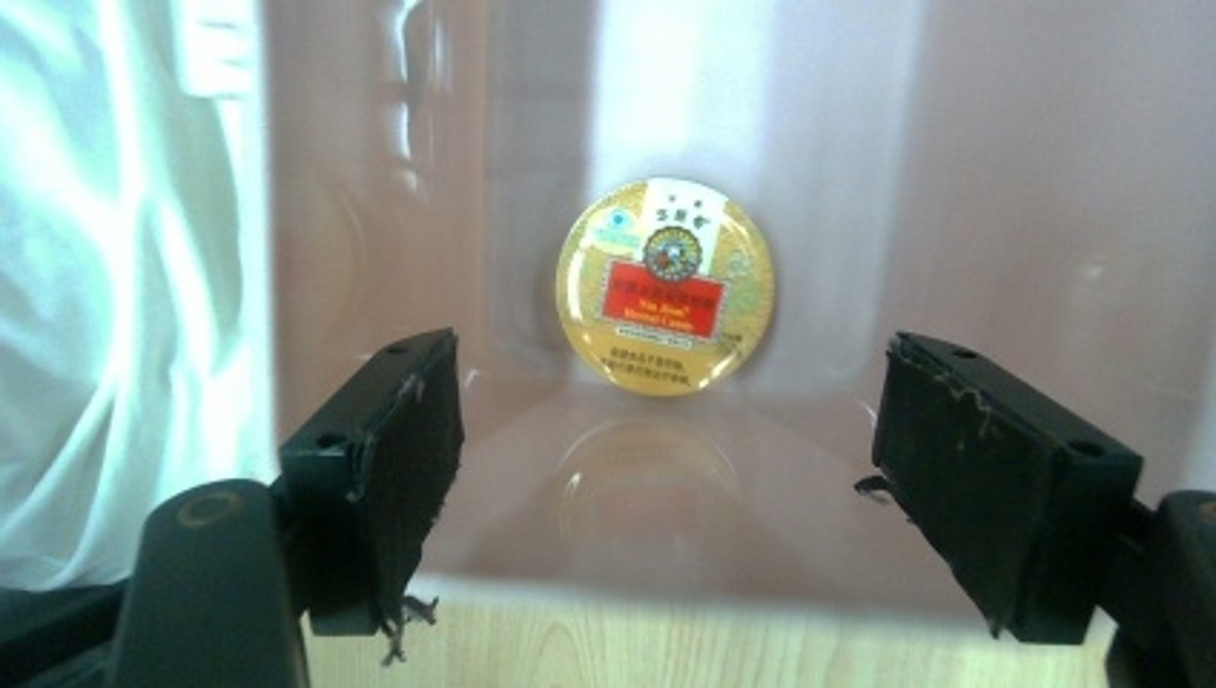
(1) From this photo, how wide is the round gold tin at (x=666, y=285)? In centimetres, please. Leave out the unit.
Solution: 7.0
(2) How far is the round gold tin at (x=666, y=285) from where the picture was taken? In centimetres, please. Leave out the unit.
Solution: 20.3
